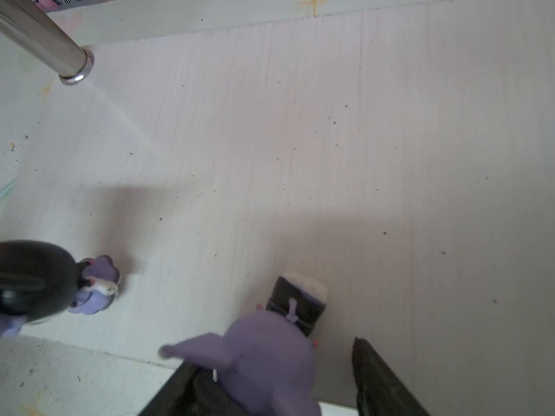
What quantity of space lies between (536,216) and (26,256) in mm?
205

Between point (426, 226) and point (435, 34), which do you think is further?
point (435, 34)

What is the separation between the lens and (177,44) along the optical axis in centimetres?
17.4

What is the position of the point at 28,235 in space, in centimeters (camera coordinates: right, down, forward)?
(-16.2, 1.6, 15.4)

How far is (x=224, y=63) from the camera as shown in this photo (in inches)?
6.24

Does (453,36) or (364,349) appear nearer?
(364,349)

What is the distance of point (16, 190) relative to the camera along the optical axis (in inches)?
6.64

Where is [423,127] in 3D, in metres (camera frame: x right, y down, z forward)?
(0.074, -0.038, 0.118)

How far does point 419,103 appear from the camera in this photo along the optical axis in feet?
0.399

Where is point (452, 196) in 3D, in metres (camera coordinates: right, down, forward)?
(0.080, -0.005, 0.105)

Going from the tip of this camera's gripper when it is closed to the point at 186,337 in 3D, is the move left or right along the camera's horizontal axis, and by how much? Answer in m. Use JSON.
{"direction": "left", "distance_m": 0.046}

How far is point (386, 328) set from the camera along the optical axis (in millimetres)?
96

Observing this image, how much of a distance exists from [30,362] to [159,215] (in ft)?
0.663

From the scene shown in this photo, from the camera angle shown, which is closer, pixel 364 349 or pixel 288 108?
pixel 364 349

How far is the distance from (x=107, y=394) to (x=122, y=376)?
0.057 feet

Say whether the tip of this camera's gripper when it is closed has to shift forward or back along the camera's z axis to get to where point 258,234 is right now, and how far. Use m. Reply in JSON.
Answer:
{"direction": "forward", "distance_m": 0.029}

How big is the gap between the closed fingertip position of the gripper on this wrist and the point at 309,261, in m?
0.039

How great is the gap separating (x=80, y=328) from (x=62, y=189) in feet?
0.284

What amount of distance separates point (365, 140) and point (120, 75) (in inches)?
7.06

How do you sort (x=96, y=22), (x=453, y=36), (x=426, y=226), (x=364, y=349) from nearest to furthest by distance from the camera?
(x=364, y=349), (x=426, y=226), (x=453, y=36), (x=96, y=22)

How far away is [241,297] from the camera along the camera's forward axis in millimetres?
113

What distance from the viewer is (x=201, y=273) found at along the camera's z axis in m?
0.121

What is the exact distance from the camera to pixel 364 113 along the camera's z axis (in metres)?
0.127

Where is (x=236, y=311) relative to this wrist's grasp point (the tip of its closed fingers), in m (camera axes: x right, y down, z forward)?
(-0.021, -0.008, 0.020)

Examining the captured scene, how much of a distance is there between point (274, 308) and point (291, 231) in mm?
36

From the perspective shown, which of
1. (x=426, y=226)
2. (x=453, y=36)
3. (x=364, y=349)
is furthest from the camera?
(x=453, y=36)

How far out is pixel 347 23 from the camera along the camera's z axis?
0.479ft
